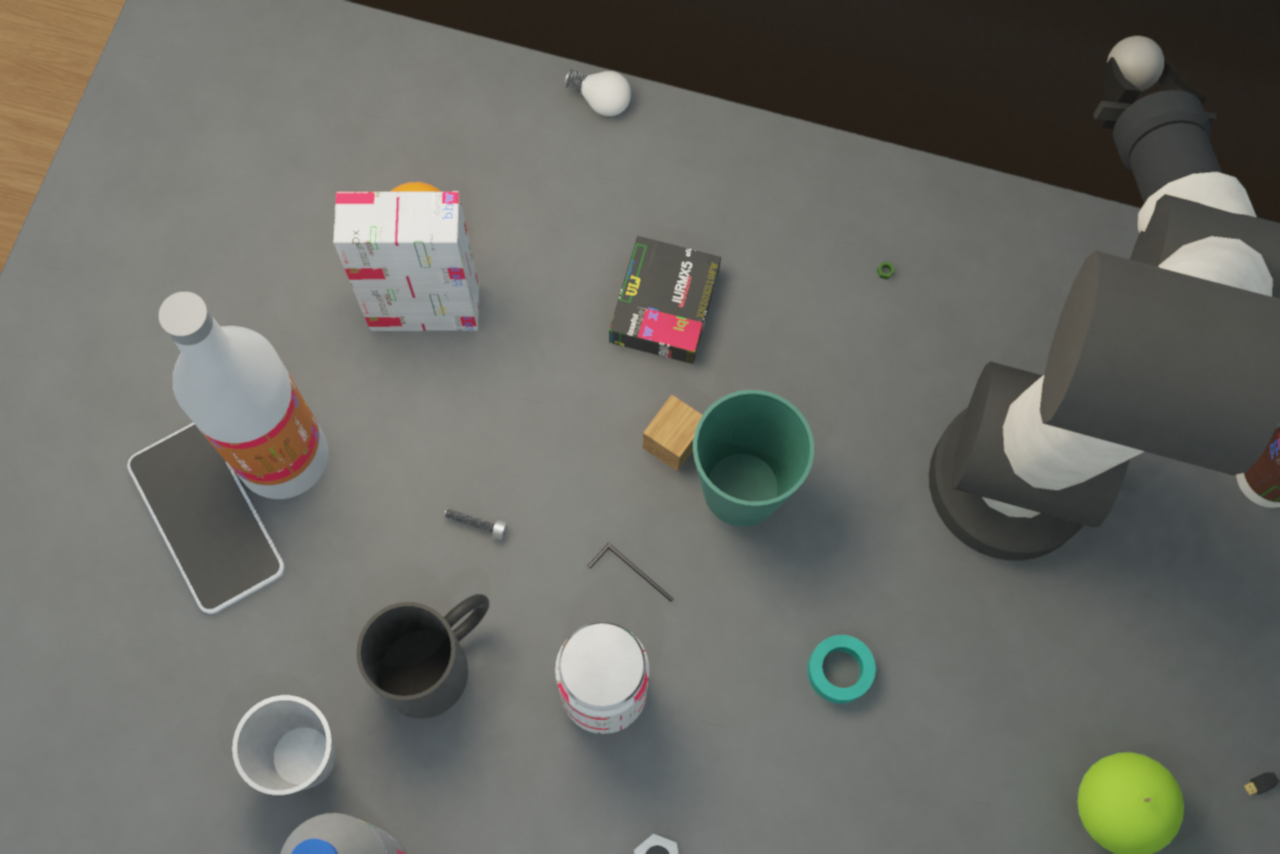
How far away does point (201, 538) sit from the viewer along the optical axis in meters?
1.228

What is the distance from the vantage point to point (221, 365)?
1028mm

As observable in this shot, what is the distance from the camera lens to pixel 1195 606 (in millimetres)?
1229

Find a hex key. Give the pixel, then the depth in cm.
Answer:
(630,565), 123.1 cm

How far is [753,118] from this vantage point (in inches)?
53.62

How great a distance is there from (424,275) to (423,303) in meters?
0.056

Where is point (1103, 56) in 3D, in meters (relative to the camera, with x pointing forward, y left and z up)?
(1.359, -0.410, 0.327)

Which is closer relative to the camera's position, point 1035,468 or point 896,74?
point 1035,468

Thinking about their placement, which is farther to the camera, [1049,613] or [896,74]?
[896,74]

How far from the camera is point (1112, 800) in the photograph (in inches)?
44.02

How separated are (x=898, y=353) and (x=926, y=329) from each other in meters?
0.033

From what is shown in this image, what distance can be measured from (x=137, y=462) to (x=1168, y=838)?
847 mm

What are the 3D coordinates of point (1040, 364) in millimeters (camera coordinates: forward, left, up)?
(1292, -337, 53)

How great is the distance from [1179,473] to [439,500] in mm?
607

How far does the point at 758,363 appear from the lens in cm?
129.0

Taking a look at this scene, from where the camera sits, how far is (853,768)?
1.186 m

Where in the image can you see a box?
(664,300)

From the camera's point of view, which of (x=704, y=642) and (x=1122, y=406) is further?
(x=704, y=642)

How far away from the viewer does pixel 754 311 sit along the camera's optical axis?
1.304 metres
